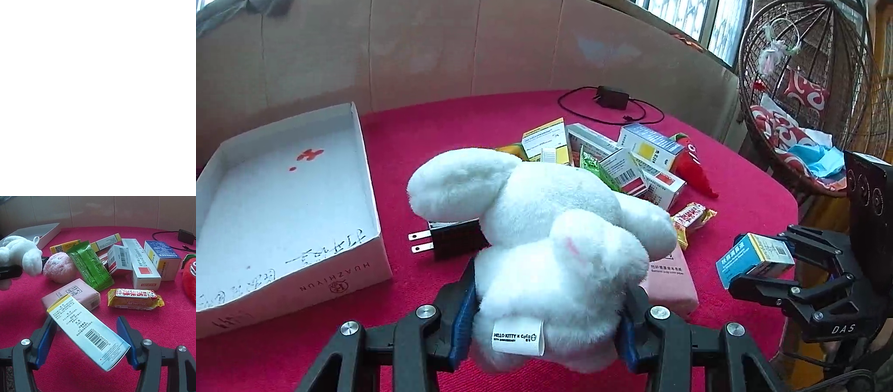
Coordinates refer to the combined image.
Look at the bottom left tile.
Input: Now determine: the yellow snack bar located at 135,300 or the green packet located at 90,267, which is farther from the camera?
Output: the green packet
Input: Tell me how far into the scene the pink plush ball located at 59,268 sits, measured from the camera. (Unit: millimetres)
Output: 215 mm
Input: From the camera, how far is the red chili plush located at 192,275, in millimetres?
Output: 168 mm
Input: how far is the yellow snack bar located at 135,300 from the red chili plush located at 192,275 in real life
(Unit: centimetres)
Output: 13.2 cm
